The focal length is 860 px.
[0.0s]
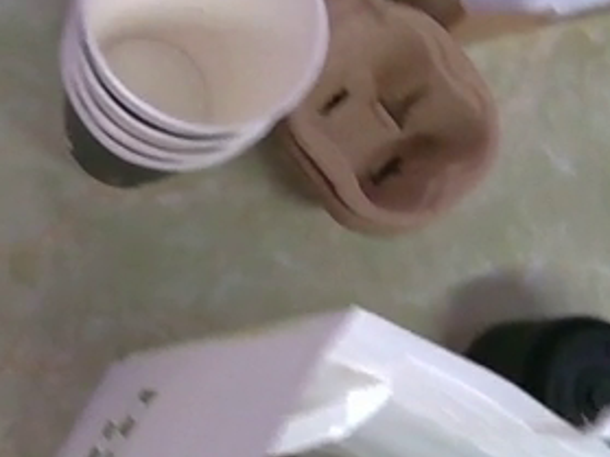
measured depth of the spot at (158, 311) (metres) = 0.433
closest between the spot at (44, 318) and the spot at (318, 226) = spot at (44, 318)
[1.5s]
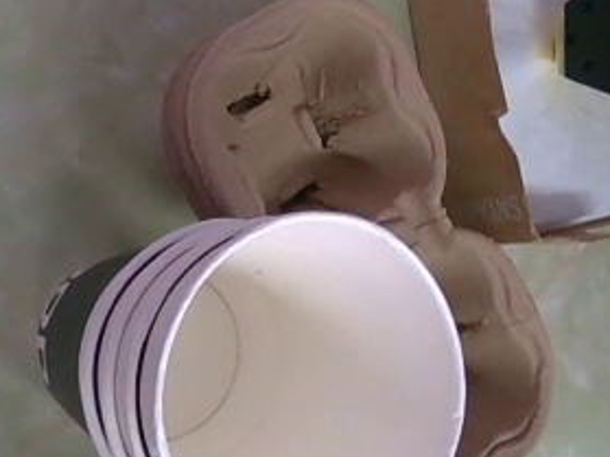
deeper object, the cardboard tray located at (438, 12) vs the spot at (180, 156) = cardboard tray located at (438, 12)
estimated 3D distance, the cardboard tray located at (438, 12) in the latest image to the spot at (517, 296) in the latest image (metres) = 0.138
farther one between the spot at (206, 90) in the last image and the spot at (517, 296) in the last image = spot at (517, 296) in the last image
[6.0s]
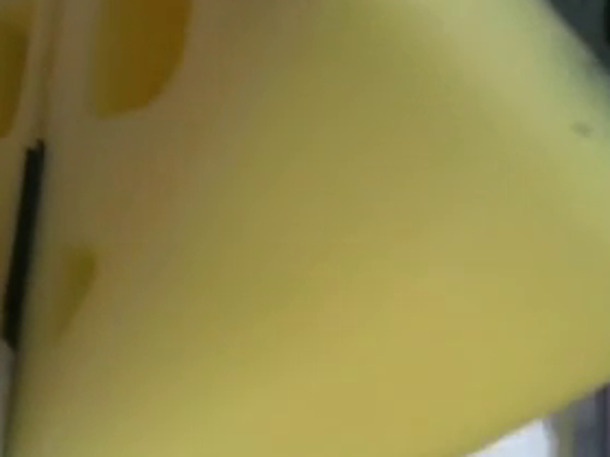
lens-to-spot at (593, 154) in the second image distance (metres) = 0.464
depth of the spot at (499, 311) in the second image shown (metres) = 0.377
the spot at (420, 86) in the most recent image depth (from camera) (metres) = 0.035
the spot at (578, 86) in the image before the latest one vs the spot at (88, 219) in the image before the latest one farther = spot at (578, 86) in the image before the latest one
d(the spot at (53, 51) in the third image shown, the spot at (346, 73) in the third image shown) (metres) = 0.025
